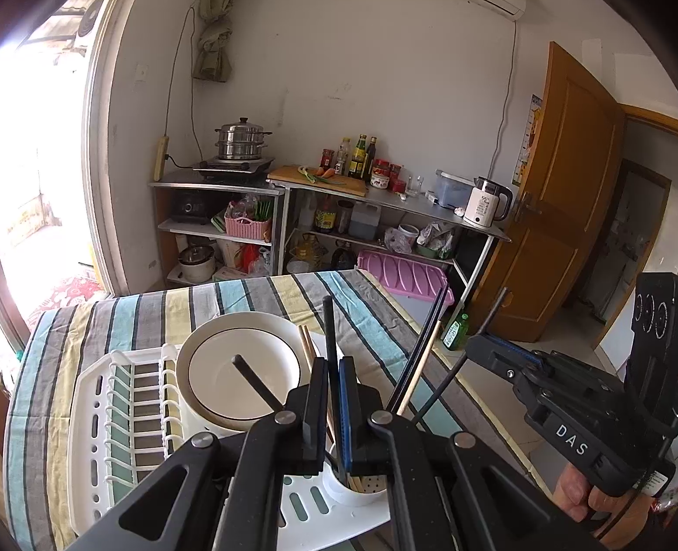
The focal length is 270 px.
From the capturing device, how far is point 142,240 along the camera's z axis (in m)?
1.126

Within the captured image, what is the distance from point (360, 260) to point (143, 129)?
1.345 m

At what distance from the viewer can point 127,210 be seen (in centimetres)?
95.3

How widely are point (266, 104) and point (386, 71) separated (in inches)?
28.28

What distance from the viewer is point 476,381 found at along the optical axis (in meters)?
1.286

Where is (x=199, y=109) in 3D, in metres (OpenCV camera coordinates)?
(-0.831, -1.023, 1.229)

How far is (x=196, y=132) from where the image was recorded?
1.294 metres

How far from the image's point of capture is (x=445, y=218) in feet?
3.805

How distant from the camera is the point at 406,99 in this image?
1253 millimetres

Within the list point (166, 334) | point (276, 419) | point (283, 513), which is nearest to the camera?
point (276, 419)

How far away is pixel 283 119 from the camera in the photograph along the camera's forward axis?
135.6 centimetres

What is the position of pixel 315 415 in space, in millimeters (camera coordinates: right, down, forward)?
(-7, 45, 78)

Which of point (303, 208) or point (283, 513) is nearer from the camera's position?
point (283, 513)

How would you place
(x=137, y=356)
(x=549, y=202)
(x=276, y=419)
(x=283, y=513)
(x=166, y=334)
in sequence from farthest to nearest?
1. (x=549, y=202)
2. (x=166, y=334)
3. (x=137, y=356)
4. (x=283, y=513)
5. (x=276, y=419)

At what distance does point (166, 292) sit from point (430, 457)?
49.6cm

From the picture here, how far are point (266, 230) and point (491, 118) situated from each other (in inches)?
58.10

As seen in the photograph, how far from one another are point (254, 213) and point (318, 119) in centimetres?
68.1

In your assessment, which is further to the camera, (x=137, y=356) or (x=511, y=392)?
(x=511, y=392)

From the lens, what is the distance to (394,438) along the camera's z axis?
0.066 m

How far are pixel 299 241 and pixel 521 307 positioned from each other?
1.503 m

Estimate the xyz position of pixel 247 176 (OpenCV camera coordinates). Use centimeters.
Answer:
(-41.2, -46.0, 111.6)

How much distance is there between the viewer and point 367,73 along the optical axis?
3.923ft

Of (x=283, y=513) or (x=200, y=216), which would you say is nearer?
(x=283, y=513)
